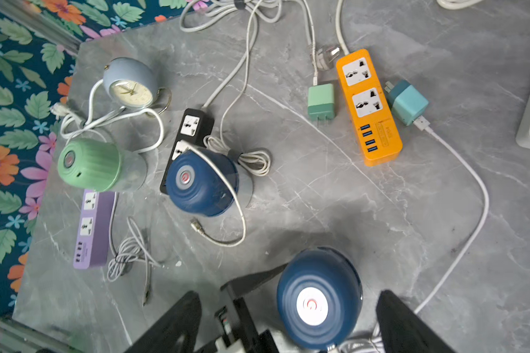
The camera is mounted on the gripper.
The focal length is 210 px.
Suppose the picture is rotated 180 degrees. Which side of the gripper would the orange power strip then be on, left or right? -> Left
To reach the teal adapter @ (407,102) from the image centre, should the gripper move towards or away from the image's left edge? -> Away from
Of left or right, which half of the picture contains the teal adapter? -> Right
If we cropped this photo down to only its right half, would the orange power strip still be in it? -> Yes
